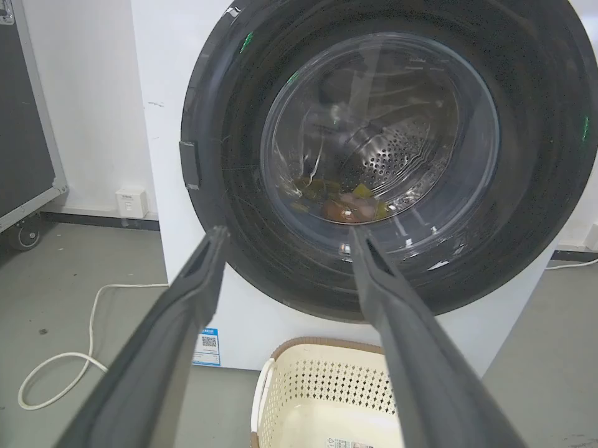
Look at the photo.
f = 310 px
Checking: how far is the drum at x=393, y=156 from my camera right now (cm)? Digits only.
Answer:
43.8
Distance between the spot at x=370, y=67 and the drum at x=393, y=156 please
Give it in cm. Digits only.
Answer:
12.8
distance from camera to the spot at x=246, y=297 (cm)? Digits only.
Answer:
52.6
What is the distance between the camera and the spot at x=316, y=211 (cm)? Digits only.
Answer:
47.9
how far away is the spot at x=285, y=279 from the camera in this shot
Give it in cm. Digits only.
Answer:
45.7
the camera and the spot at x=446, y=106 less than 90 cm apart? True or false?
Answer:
True.
